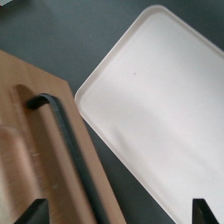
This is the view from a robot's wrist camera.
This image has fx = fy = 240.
Okay, point (213, 186) versus point (3, 153): which one's closer to the camera?
Point (3, 153), it seems.
So which is further, the handle near (77, 168) or point (163, 85)?
Point (163, 85) is further away.
Distance, point (3, 153) to point (163, 85)?
About 32 cm.
